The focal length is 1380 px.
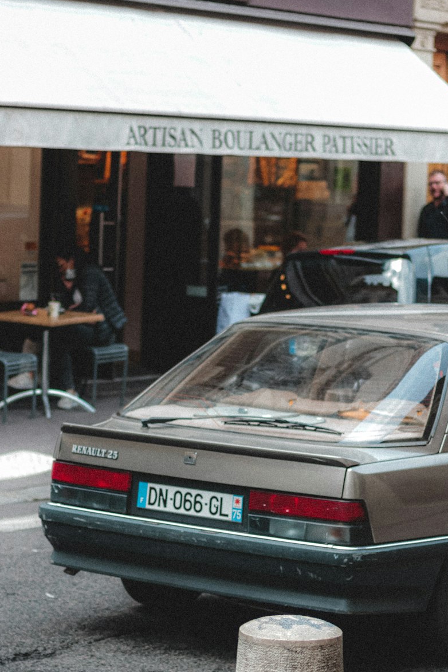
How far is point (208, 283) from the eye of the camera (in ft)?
49.8

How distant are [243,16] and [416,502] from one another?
33.0 ft

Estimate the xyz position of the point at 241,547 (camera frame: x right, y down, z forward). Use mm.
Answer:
(69, 832, 5435)

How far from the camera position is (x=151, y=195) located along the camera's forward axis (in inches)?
589

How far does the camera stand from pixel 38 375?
13.1 m

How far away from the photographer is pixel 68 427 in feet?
20.0

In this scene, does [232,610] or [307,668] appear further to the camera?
[232,610]

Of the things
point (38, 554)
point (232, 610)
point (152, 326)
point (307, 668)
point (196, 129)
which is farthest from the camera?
point (152, 326)

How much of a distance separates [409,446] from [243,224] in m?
10.3

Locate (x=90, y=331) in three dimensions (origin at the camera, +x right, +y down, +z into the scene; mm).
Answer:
(-1250, -38, 12971)

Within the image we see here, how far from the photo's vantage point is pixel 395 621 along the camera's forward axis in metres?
6.08

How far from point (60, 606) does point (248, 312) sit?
8.05m

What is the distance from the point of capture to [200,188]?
15.2 meters

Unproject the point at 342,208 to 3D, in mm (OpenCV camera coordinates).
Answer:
(1457, -1566, 16866)

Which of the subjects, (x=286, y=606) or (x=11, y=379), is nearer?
(x=286, y=606)

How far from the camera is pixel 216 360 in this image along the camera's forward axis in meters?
6.44

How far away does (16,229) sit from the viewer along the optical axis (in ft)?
43.9

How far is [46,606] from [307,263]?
188 inches

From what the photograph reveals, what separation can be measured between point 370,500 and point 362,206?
39.2 ft

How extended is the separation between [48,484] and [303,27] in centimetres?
732

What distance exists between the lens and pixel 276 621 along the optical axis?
13.0 feet

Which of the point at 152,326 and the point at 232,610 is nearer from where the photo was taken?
the point at 232,610

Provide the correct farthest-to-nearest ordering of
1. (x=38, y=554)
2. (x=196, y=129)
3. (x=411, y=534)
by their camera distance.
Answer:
(x=196, y=129), (x=38, y=554), (x=411, y=534)
